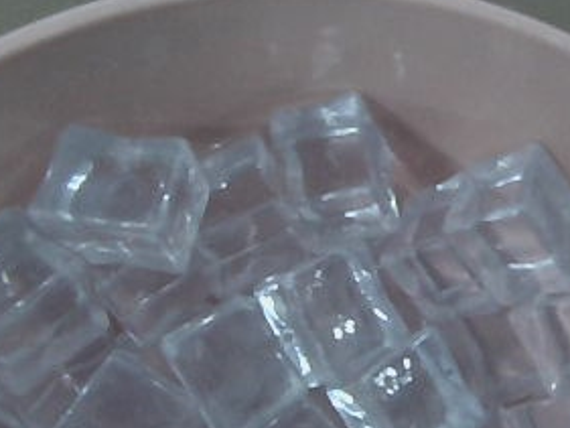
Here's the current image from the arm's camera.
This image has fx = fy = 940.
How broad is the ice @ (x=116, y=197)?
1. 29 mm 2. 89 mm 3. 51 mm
1
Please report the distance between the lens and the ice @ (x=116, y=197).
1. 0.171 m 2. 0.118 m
1
